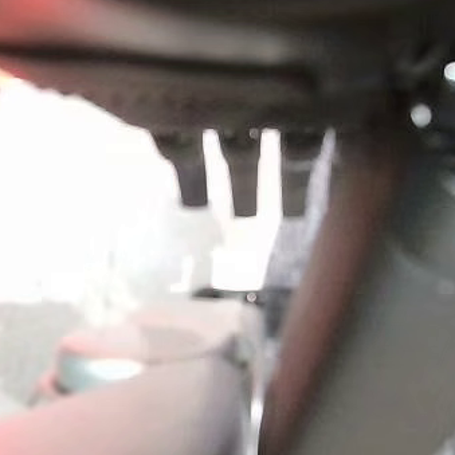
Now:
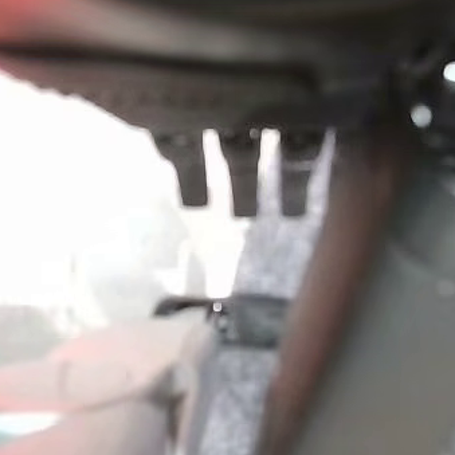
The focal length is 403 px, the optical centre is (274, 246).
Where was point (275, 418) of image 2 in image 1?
on the gripper
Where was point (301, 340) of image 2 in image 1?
on the gripper
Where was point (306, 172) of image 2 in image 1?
on the gripper
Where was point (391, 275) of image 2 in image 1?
on the gripper
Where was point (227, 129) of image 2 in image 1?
on the gripper
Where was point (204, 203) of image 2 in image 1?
on the gripper
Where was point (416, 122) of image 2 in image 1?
on the gripper
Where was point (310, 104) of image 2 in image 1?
on the gripper
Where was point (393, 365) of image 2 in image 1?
on the gripper
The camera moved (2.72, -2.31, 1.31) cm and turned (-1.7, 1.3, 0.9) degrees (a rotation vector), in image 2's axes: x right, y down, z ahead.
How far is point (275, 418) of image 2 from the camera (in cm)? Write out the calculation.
Match in image 1: it moves with the camera, so can't triangulate
Estimated depth ≈ 8.3 cm
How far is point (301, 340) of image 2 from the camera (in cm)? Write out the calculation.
Match in image 1: it moves with the camera, so can't triangulate
Estimated depth ≈ 7.4 cm
